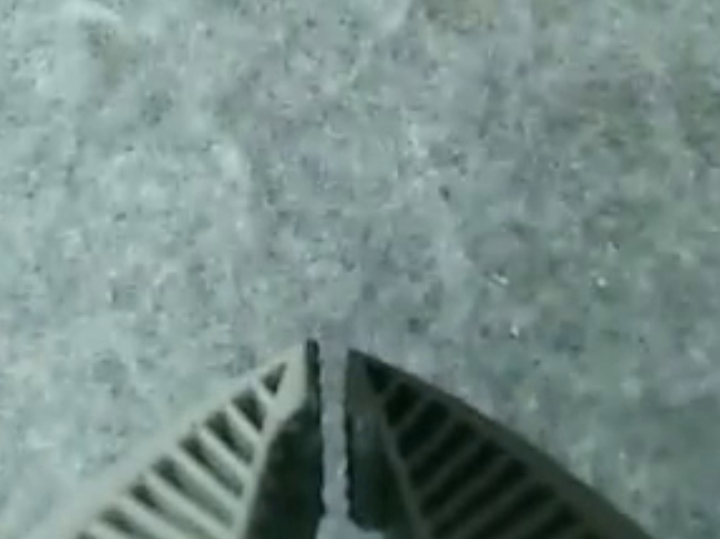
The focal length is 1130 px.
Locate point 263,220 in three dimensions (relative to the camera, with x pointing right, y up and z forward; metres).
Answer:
(-0.014, 0.007, 0.160)

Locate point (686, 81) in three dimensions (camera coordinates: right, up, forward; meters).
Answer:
(0.048, 0.028, 0.164)

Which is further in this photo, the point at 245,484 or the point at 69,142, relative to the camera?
the point at 69,142

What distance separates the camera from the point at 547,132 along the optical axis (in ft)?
0.533

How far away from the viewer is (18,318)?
6.26 inches

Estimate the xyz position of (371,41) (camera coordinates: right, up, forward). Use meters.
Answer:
(0.002, 0.033, 0.165)

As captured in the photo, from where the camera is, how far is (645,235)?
159mm

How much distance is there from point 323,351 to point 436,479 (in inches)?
1.97

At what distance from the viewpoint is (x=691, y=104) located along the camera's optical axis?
16.3cm

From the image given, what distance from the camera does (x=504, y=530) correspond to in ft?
0.333

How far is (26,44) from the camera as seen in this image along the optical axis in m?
0.167

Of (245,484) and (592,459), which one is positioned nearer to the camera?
(245,484)

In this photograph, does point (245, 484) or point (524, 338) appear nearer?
point (245, 484)

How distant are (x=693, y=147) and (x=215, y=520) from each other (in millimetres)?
94

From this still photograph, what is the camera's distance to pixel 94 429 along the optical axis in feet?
0.510

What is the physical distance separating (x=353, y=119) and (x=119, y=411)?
0.052 meters

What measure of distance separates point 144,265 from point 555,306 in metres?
0.057

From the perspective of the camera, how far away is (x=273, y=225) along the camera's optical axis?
16.0cm

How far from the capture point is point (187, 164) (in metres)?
0.162
